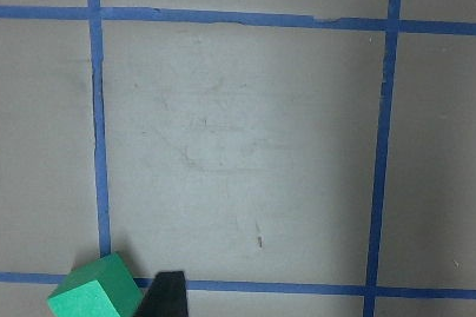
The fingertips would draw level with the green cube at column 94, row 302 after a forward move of 0.260 m.
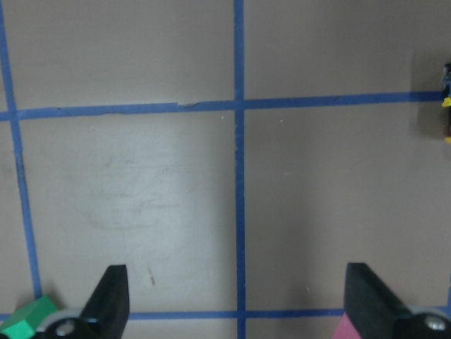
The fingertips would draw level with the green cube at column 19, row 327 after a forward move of 0.188 m.
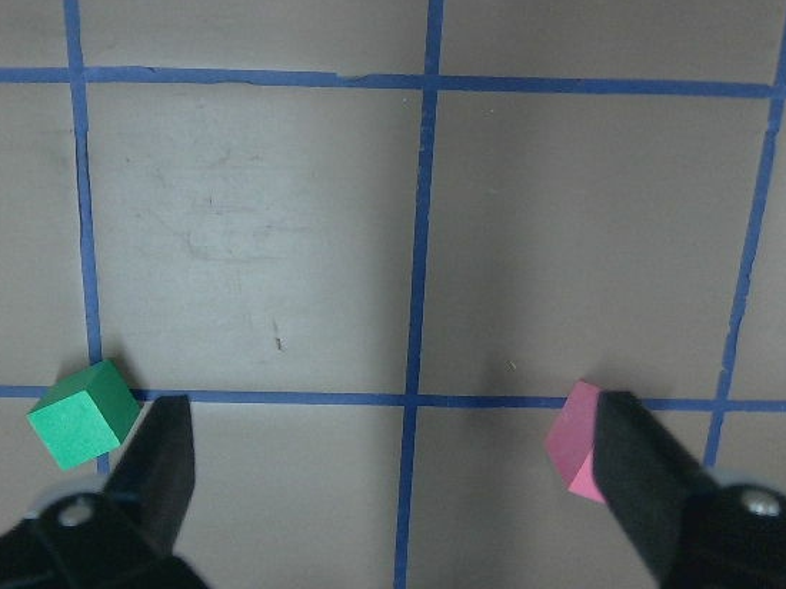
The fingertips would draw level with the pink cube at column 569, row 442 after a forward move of 0.307 m.
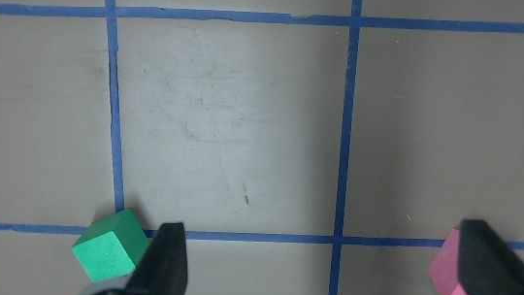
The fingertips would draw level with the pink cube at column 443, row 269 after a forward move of 0.302 m.
